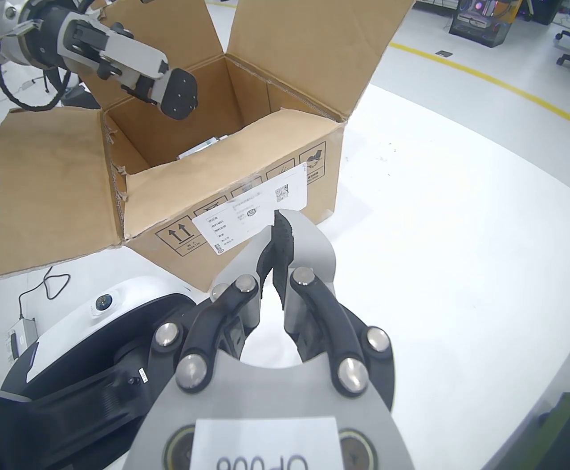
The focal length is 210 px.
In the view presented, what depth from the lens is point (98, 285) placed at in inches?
38.99

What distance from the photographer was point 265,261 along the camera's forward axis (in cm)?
10.3

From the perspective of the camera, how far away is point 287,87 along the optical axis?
0.852 ft

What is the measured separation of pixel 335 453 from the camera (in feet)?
0.144

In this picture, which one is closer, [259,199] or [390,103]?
[259,199]

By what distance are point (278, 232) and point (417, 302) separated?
0.821ft

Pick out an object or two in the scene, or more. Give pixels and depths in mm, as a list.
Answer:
- box [261, 172]: 201 mm

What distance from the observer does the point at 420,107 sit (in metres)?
0.445

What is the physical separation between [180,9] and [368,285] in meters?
0.474

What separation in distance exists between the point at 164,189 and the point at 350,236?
25.4 centimetres

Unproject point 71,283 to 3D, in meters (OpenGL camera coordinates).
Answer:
(-1.019, -0.279, -1.023)

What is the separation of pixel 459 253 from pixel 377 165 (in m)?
0.195

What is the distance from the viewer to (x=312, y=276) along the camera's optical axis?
0.275 ft

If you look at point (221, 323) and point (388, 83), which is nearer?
point (221, 323)

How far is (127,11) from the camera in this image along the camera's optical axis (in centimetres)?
25.7

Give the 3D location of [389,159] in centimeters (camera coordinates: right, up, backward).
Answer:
(21.1, 12.7, -38.5)

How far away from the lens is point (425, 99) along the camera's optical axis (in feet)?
4.694

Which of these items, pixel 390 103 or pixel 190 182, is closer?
pixel 190 182
